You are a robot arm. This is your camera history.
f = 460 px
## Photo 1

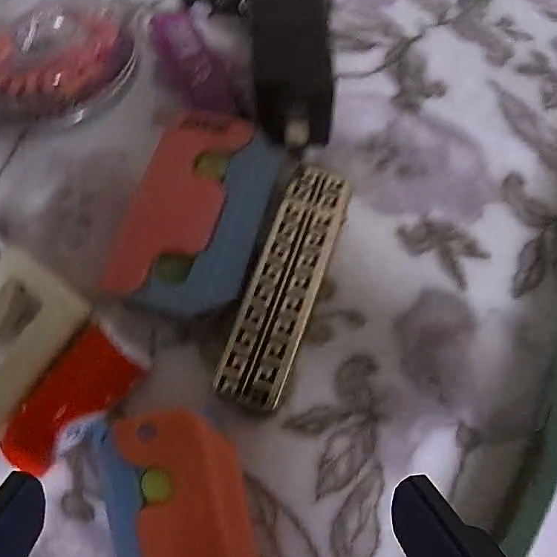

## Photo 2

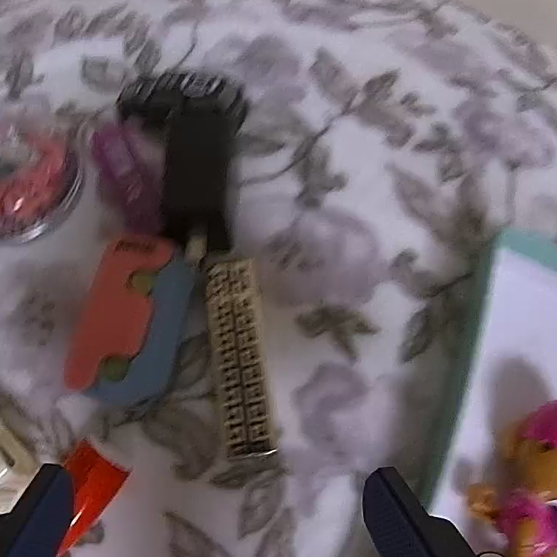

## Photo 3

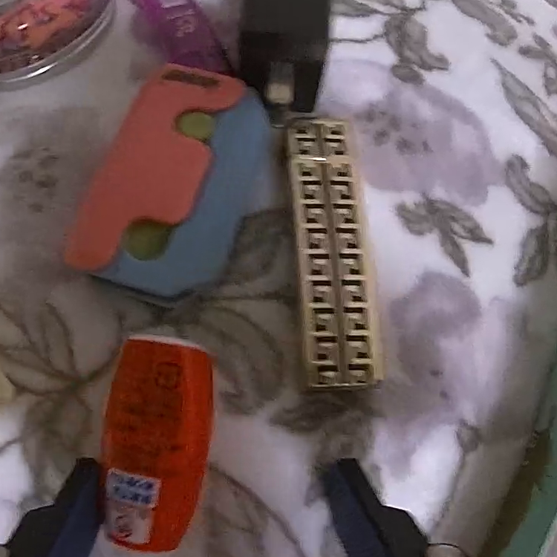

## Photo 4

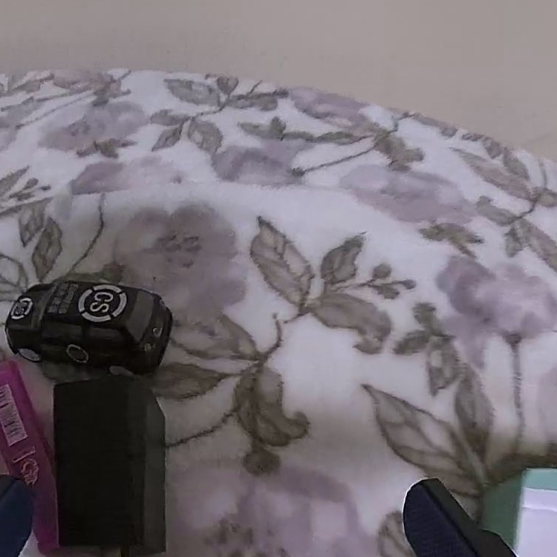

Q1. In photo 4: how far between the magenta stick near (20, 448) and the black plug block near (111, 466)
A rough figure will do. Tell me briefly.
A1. About 2 in, straight-line.

